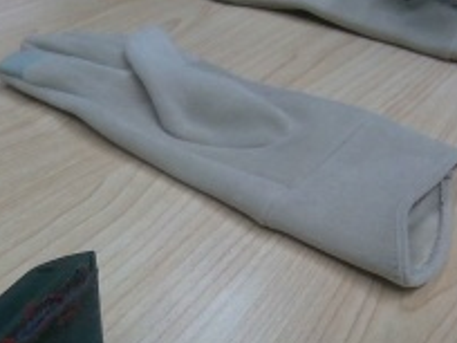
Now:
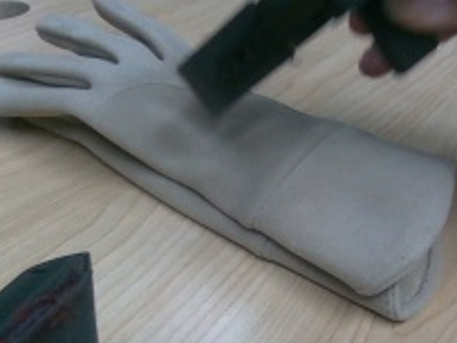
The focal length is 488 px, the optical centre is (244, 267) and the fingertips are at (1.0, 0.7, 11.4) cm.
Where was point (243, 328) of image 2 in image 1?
[244, 302]
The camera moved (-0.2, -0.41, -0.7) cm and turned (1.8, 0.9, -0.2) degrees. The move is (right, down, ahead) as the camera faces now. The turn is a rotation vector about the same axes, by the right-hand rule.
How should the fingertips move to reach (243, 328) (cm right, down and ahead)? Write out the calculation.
Same point in image 1: (244, 302)
Lens distortion: small, but the shift is too small to rely on once the turn is undone
Depth by eye ≈ 16.7 cm
Right of the camera = (x − centre x) × depth / focal length = (243 − 244) × 16.7 / 488 = 0.0 cm
Down from the camera = (y − centre y) × depth / focal length = (328 − 267) × 16.7 / 488 = 2.1 cm
From the fingertips = (right, down, depth) − fingertips = (0.0, 2.1, 16.7) − (1.0, 0.7, 11.4) = (-1.0, 1.4, 5.3) cm
If I closed now, would that point be between the fingertips? no
